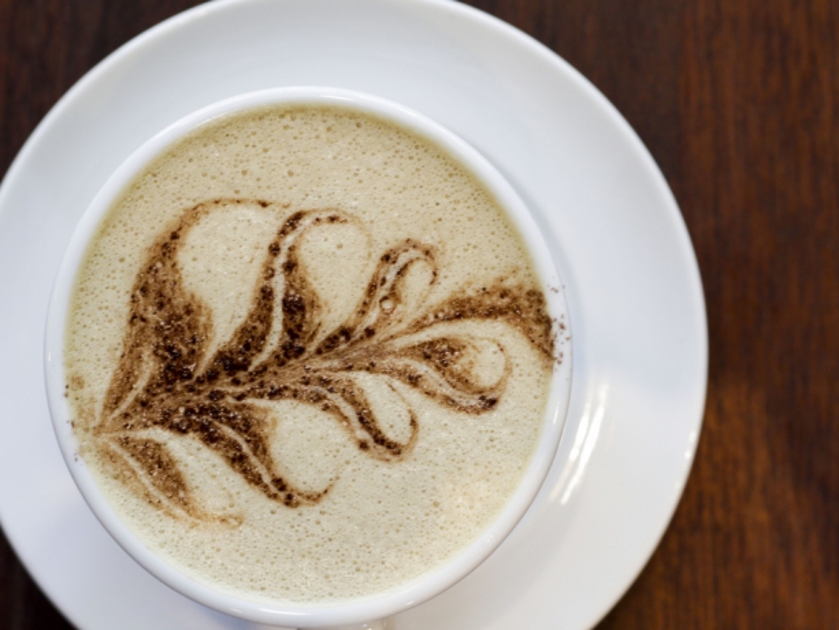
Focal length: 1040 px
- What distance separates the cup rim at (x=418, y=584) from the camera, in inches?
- 7.2 in
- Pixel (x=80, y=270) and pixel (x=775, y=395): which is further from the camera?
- pixel (x=775, y=395)
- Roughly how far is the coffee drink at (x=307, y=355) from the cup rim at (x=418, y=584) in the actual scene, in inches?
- 1.8 in
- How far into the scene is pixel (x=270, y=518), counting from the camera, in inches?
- 7.2 in
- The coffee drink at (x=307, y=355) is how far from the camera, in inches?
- 7.2 in
